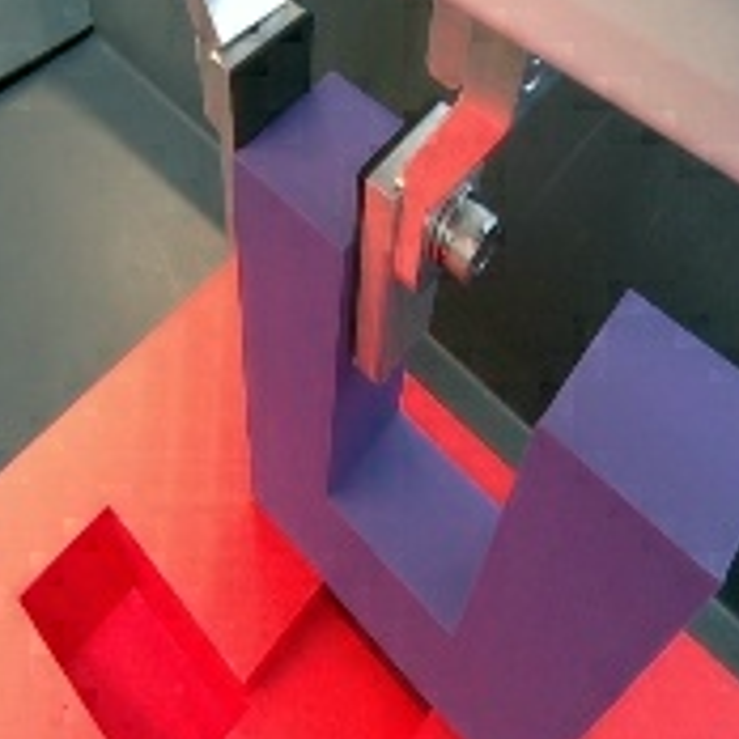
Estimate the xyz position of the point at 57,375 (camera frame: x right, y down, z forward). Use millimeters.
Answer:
(-140, 2, 283)

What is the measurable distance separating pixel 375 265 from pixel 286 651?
0.106 meters

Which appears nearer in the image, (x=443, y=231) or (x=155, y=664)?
(x=443, y=231)

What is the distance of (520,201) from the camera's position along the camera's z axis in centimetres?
27.6

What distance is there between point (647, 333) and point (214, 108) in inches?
3.52

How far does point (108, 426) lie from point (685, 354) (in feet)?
0.556

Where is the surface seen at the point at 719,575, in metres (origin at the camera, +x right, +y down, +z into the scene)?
(0.051, 0.023, 0.102)

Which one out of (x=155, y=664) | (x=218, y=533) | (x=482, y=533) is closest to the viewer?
(x=482, y=533)

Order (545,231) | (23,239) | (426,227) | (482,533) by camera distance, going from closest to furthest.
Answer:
(426,227)
(482,533)
(545,231)
(23,239)

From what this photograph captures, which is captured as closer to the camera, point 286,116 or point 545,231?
point 286,116

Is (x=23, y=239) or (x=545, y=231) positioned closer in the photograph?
(x=545, y=231)

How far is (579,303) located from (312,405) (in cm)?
15.1

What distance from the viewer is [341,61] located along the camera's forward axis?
1.007ft

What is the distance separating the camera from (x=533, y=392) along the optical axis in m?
0.294

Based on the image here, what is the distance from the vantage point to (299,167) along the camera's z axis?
0.135 m

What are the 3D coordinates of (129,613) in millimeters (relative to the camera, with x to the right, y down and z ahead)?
(-86, 66, 228)

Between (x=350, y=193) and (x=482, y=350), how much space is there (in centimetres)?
18.0

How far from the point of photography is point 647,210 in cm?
25.0

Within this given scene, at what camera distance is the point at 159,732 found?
21.0cm

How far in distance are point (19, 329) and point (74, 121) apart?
118 millimetres

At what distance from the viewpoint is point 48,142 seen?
35.6 centimetres

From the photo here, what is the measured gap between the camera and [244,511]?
0.204 meters

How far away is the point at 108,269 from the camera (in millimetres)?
316
